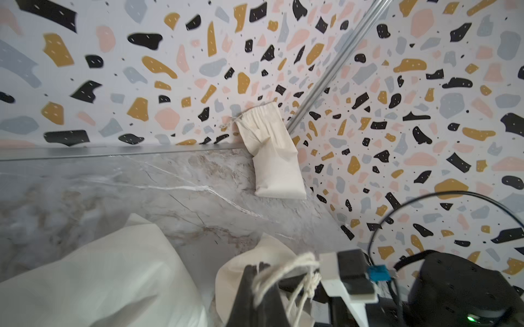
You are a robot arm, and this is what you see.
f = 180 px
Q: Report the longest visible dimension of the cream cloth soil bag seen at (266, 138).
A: 27.4cm.
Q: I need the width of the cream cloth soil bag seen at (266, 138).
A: 14.0cm.
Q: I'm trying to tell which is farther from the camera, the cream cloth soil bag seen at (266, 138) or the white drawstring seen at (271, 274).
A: The cream cloth soil bag.
